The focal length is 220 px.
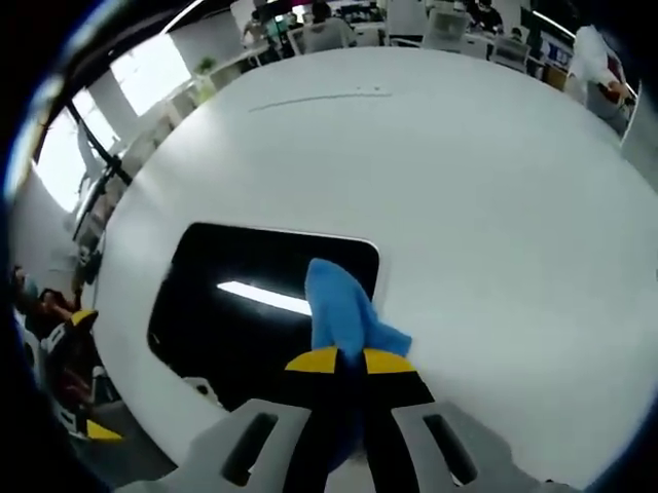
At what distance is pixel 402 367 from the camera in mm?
85

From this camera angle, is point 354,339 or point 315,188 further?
point 315,188

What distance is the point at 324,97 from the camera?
323 mm

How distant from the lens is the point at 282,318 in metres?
0.147

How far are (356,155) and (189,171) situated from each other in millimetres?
299

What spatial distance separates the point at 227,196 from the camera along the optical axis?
0.233m

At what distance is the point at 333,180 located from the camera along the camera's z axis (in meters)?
0.209

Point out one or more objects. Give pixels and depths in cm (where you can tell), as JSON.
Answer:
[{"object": "blue cloth", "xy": [343, 308], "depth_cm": 11.7}, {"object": "mirror", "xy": [247, 308]}]

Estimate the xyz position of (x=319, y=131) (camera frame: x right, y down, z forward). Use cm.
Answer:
(-2.9, -16.2, 26.0)

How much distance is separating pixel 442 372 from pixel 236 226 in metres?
0.216

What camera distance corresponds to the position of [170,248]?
218 mm

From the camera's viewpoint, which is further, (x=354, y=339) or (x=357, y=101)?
(x=357, y=101)

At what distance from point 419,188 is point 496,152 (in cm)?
13.3

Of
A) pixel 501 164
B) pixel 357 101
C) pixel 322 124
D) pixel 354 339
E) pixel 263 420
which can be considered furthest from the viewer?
pixel 357 101

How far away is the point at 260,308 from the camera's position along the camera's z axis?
154 millimetres

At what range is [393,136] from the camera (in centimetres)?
23.0

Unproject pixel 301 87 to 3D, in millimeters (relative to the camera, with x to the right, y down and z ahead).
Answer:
(-86, -365, 376)

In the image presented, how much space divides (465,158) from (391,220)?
0.125m
